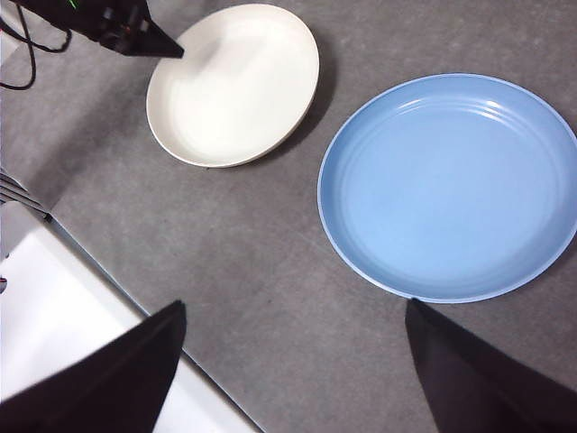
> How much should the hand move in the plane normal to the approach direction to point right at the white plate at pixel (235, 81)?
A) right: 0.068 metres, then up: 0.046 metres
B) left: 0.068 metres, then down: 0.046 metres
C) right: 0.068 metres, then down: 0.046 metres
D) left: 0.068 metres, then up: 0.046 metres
D
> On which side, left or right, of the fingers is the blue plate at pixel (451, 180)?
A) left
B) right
B
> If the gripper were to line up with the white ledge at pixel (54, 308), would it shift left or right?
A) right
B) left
B
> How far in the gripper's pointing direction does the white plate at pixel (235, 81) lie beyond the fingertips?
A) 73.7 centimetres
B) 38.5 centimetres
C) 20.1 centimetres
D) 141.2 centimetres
B
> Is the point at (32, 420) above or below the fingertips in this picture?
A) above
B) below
B
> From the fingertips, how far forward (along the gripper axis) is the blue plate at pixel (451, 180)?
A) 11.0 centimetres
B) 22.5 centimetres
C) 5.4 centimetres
B
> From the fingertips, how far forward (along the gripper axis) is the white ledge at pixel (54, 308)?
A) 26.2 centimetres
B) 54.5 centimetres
A
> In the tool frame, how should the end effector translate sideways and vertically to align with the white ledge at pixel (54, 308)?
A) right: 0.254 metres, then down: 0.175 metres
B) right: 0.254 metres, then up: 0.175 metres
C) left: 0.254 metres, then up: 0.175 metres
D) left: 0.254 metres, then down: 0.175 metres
D
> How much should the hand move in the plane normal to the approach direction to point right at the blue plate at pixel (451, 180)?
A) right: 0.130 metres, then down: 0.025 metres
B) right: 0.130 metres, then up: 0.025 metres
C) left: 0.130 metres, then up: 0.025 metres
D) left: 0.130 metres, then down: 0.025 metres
A
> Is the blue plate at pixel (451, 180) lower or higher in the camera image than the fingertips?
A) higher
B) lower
A
